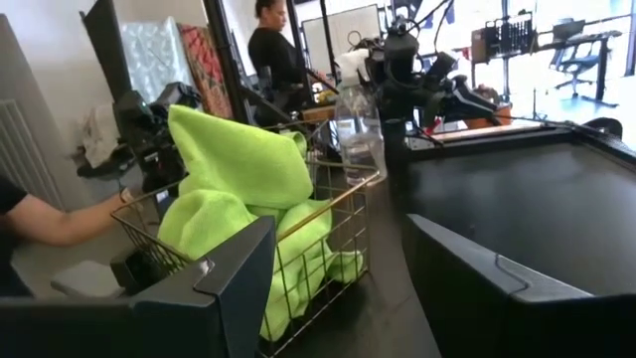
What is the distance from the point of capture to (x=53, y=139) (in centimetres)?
341.1

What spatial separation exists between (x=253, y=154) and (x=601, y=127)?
26.99 inches

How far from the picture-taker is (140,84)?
2.854 meters

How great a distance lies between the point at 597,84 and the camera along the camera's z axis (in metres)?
3.559

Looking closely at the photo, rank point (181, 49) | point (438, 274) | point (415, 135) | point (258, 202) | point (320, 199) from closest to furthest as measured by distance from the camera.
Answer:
point (438, 274), point (258, 202), point (320, 199), point (415, 135), point (181, 49)

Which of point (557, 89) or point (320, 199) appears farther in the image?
point (557, 89)

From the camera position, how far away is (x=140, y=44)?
2.901 meters

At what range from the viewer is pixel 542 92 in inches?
146.34

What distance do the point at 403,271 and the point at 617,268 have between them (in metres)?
0.205

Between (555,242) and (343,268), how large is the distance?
9.78 inches

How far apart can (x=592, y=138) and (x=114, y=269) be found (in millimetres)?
847

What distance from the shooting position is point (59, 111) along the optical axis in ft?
11.028

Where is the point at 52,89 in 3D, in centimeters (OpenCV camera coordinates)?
(-272.2, -92.4, 330.1)

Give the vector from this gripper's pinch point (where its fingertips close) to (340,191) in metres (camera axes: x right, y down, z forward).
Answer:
(0.038, 0.007, 0.552)

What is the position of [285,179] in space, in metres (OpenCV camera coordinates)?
(-0.038, 0.001, 0.402)

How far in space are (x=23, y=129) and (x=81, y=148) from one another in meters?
0.568

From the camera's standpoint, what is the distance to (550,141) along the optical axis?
2.197ft

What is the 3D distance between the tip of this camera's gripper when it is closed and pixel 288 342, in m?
0.249

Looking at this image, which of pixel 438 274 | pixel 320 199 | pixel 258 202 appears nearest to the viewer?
pixel 438 274

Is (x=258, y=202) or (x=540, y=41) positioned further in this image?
(x=540, y=41)

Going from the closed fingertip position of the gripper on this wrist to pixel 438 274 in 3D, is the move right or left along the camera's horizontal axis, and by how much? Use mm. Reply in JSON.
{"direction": "right", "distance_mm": 21}

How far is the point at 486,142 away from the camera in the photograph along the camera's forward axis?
70.4 centimetres

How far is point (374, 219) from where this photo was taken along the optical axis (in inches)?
20.36

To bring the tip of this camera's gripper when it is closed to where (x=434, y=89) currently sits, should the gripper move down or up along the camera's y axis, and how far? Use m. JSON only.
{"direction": "up", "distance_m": 0.183}

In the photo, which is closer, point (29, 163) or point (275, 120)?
point (275, 120)

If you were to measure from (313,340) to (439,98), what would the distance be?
1.406ft

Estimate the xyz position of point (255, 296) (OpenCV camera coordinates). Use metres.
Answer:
(-0.015, 0.030, 0.082)
